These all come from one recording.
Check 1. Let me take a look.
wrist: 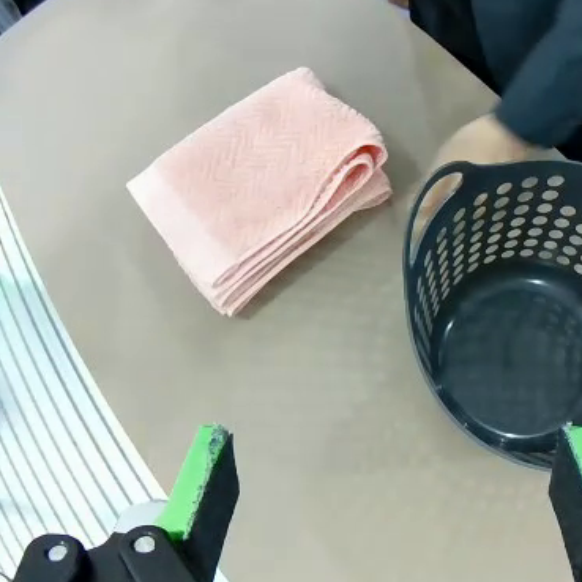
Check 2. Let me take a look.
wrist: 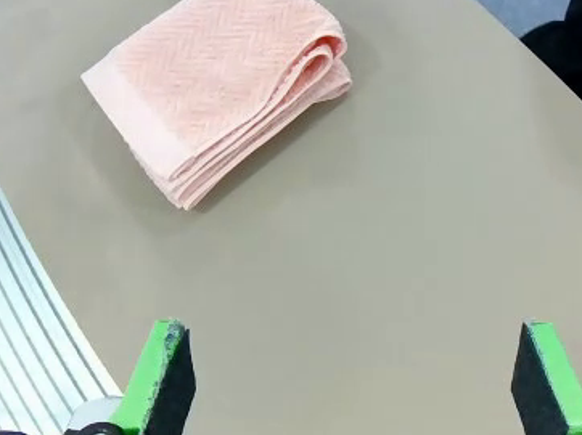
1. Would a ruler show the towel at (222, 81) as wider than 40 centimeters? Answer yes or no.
No
